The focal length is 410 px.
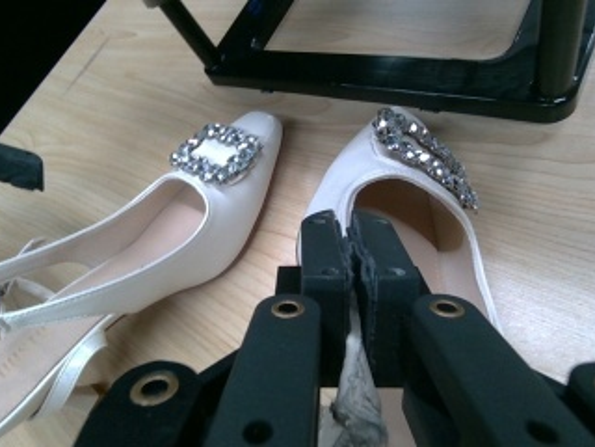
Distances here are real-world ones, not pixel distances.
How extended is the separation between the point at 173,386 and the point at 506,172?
194mm

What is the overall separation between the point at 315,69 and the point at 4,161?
206 millimetres

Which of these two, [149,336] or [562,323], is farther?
[149,336]

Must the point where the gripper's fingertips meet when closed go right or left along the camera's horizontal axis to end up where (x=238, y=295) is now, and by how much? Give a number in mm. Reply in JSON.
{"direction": "left", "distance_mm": 46}

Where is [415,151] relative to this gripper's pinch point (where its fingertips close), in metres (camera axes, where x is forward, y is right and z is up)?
(0.043, 0.034, 0.034)

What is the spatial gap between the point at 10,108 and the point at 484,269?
3.203 ft

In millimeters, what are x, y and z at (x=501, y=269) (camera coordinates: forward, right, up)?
(181, 93, -21)

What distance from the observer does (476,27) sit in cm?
24.8

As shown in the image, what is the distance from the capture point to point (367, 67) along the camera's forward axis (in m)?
0.257

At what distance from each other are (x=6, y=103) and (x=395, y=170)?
960mm

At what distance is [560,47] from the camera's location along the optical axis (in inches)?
6.64

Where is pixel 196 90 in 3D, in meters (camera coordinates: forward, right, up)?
(0.351, -0.087, 0.115)

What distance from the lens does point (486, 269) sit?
184 mm

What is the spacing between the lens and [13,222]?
0.386 meters

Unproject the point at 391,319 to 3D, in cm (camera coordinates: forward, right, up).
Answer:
(7.8, 1.8, -1.9)

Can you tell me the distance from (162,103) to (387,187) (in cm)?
26.8

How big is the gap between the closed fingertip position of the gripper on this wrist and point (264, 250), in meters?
0.136

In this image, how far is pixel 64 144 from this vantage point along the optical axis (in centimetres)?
41.1

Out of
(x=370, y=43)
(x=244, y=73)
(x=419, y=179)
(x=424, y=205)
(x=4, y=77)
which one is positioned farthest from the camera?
(x=4, y=77)

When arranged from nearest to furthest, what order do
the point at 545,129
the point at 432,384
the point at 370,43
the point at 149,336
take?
the point at 432,384 → the point at 545,129 → the point at 149,336 → the point at 370,43

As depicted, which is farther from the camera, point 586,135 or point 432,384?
point 586,135

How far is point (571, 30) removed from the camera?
0.533 feet

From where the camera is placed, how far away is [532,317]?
0.547 ft

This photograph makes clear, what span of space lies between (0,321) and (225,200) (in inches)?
4.52

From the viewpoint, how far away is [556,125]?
7.81 inches

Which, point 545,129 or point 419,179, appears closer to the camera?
point 419,179

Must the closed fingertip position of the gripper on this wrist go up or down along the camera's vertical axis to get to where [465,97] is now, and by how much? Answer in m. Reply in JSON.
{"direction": "up", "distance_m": 0.075}
